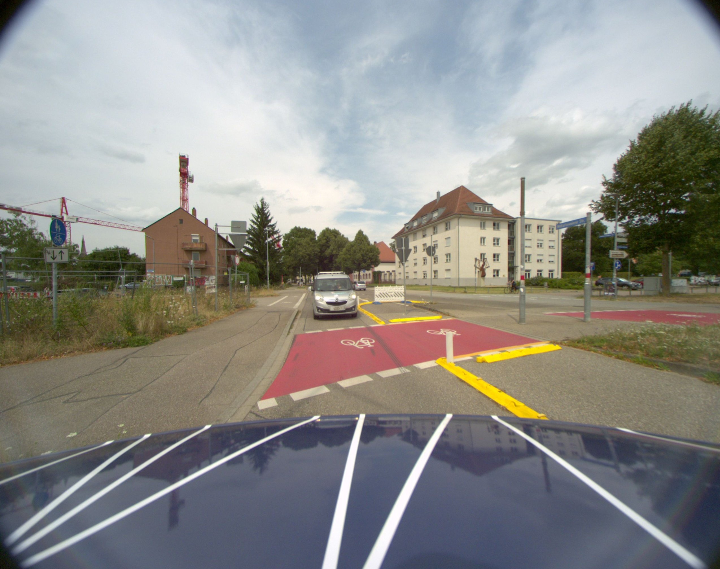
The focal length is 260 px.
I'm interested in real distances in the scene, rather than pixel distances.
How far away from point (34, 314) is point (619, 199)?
27.6 m

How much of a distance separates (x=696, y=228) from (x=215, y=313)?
26488mm

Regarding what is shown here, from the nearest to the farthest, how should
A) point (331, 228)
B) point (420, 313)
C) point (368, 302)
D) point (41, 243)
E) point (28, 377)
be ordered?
point (28, 377) < point (420, 313) < point (368, 302) < point (41, 243) < point (331, 228)

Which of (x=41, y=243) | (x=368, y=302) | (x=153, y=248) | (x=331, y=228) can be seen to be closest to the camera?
(x=368, y=302)

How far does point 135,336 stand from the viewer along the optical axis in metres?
6.09

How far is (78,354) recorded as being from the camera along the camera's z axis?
531 cm

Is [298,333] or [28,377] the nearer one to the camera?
[28,377]

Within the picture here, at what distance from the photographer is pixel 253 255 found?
57.1 m

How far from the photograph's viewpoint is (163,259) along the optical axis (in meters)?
39.8

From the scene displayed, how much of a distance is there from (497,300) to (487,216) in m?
30.1

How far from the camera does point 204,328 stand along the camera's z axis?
27.1 ft

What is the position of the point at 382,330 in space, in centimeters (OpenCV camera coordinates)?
(70, 141, 792)

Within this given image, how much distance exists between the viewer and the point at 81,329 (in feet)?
18.6

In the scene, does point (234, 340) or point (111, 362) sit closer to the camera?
point (111, 362)

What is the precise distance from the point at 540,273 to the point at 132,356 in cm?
5599

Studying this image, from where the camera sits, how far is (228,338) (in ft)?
23.7

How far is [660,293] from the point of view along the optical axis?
1703 centimetres

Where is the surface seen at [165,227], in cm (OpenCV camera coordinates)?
(-2979, -871, 3976)

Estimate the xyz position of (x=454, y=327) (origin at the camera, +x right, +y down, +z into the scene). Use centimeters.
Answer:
(296, 134, 795)

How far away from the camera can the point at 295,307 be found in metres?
15.9

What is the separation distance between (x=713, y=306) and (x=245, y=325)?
71.3 feet

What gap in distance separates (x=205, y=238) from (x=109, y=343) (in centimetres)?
4134

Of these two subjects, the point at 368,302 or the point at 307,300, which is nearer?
the point at 368,302
